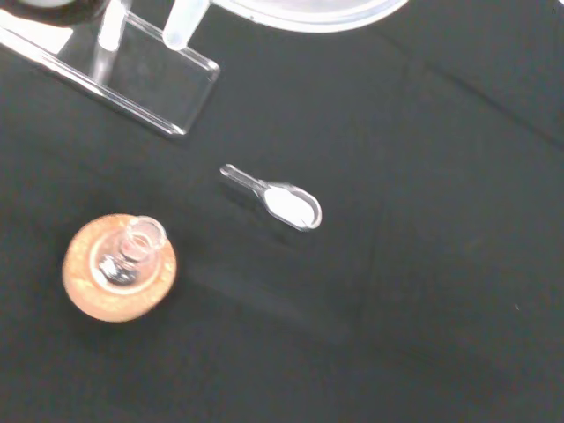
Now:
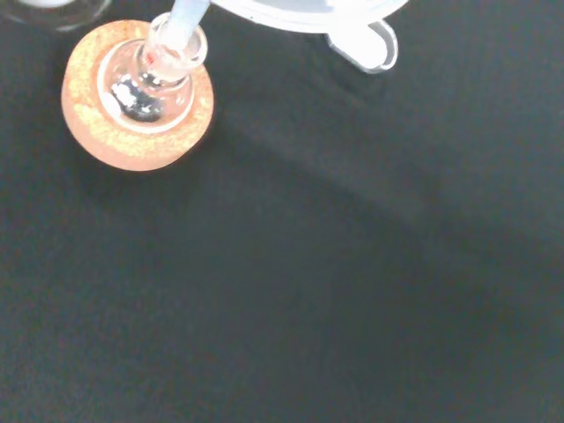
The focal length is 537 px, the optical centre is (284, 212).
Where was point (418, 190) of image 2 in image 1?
[346, 319]
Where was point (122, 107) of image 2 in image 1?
[107, 277]
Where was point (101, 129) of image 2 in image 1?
[91, 294]
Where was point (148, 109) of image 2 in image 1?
[126, 276]
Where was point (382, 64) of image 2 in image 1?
[311, 224]
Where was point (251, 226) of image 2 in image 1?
[208, 358]
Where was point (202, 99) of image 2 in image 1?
[167, 264]
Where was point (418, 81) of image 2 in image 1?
[341, 232]
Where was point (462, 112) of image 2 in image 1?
[379, 253]
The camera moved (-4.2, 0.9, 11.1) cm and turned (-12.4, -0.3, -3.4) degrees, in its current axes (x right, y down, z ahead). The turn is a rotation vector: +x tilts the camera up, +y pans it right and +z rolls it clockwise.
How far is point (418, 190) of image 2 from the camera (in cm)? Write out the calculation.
Same point in image 1: (346, 319)
Lens distortion: small
With the camera's turn undone = (346, 319) rotated by (12.4, 0.3, 3.4) degrees = (345, 205)
Parallax in x = 345 - 418 = -73 px
Pixels from centre = 345 - 284 = 61 px
Depth = (focal length × move right - pixels from centre × move ahead) / parallax = (537 × (-4.2) - 61 × 11.1) / (-73) = (-2255.4 - 677.1) / (-73) = -2932.5 / (-73) = 40.2 cm
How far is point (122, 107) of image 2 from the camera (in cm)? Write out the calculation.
Same point in image 1: (107, 277)
Lens distortion: small
With the camera's turn undone = (107, 277) rotated by (12.4, 0.3, 3.4) degrees = (110, 150)
Parallax in y = 150 - 107 = 43 px
Pixels from centre = 150 - 212 = -62 px
Depth = (focal length × move down - pixels from centre × move ahead) / parallax = (537 × 0.9 - (-62) × 11.1) / 43 = (483.3 - (-688.2)) / 43 = 1171.5 / 43 = 27.2 cm
